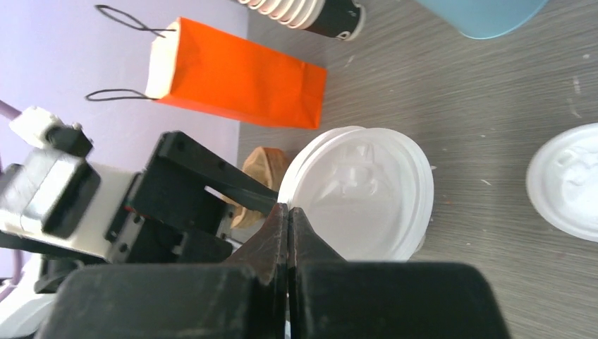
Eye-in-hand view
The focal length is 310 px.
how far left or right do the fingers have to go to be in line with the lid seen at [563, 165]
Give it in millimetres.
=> right 228
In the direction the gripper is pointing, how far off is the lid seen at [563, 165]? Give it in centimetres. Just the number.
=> 8.4
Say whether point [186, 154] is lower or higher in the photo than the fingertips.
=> higher
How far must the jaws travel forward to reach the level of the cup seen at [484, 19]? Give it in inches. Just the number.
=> 8.9
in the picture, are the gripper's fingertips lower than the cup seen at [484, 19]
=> yes
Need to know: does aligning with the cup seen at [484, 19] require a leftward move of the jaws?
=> no
